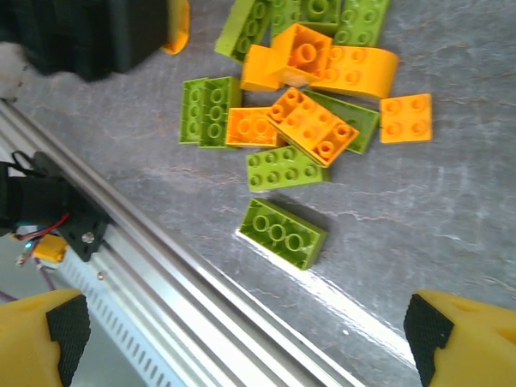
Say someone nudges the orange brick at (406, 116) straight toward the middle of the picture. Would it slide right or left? left
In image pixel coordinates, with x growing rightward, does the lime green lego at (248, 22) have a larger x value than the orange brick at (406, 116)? no
